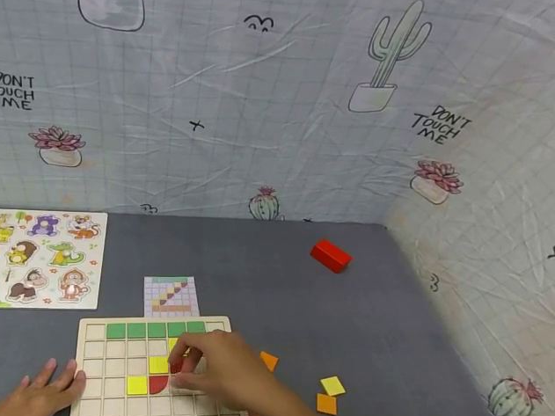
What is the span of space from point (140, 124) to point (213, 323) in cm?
35.0

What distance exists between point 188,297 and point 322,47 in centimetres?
43.4

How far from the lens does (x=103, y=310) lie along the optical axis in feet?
1.857

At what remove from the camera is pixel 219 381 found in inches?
17.18

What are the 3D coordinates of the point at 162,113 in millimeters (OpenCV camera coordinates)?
(-169, -154, 603)

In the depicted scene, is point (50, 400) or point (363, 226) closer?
point (50, 400)

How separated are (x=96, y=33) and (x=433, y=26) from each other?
42.8cm

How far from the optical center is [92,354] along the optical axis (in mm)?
508

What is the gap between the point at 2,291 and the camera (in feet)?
1.772

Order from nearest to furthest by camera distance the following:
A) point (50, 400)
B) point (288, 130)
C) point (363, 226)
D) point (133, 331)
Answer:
point (50, 400) < point (133, 331) < point (288, 130) < point (363, 226)

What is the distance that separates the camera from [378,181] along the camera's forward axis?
0.812 m

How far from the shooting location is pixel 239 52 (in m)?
0.573

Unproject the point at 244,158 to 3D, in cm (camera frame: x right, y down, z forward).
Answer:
(-5.6, -9.1, 70.7)

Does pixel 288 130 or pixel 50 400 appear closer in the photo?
pixel 50 400

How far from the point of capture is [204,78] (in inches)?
23.04

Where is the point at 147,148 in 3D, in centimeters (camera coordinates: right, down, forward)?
(-20.4, -10.5, 64.1)

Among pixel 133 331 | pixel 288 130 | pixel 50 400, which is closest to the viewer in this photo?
pixel 50 400

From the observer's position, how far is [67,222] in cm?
67.6

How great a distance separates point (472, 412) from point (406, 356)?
10.6 cm

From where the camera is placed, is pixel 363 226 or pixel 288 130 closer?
pixel 288 130

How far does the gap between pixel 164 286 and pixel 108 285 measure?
89mm

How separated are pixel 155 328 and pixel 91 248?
200mm

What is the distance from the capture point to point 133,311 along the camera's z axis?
580 mm
